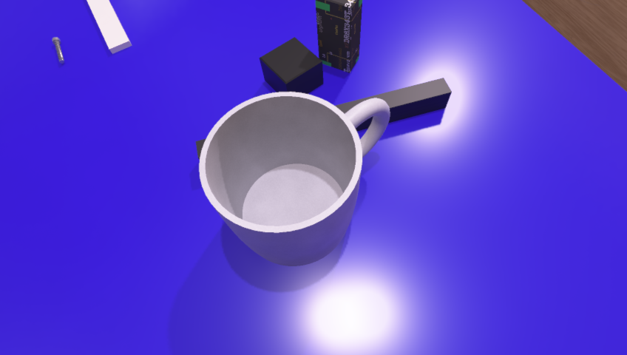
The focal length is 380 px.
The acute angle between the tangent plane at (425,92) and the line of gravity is 90 degrees.
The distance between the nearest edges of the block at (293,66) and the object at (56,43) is 7.0 in.
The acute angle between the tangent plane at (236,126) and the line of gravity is 1 degree.
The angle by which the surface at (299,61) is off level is 0 degrees.
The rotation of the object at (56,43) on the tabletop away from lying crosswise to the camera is 63 degrees.
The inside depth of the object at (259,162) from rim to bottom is 2.6 in.
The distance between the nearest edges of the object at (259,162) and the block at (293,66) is 2.0 in.
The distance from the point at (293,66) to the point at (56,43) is 8.8 in.
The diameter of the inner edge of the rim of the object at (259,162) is 3.0 in.
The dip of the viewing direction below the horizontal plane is 61 degrees.
